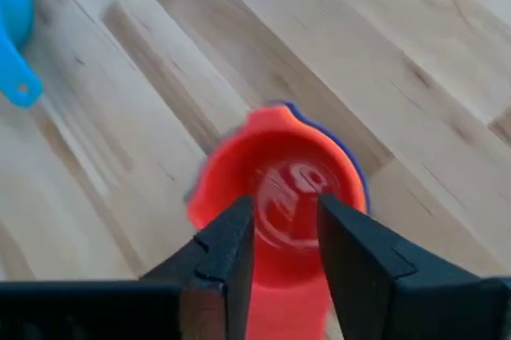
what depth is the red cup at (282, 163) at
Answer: 18.6 centimetres
